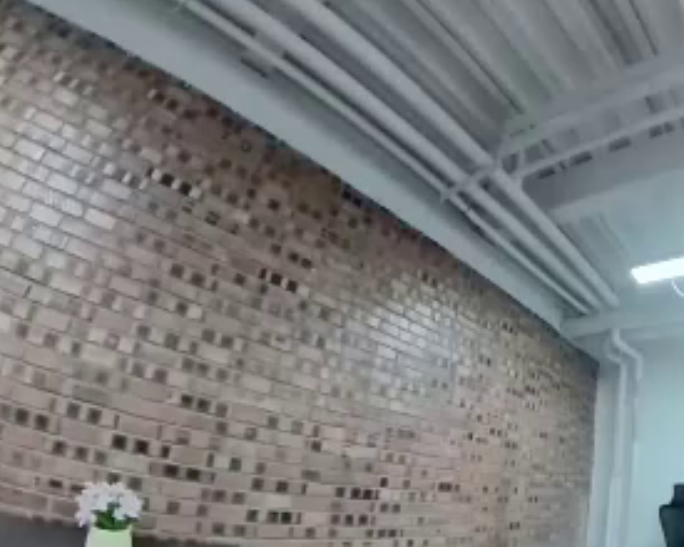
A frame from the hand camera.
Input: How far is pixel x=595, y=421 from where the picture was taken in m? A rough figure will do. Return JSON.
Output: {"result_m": 2.7}
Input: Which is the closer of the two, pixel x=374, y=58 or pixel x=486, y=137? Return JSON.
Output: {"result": "pixel x=374, y=58"}
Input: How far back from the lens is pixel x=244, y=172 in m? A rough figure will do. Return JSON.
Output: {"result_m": 1.7}
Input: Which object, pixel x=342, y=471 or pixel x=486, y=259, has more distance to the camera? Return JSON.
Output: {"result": "pixel x=486, y=259"}
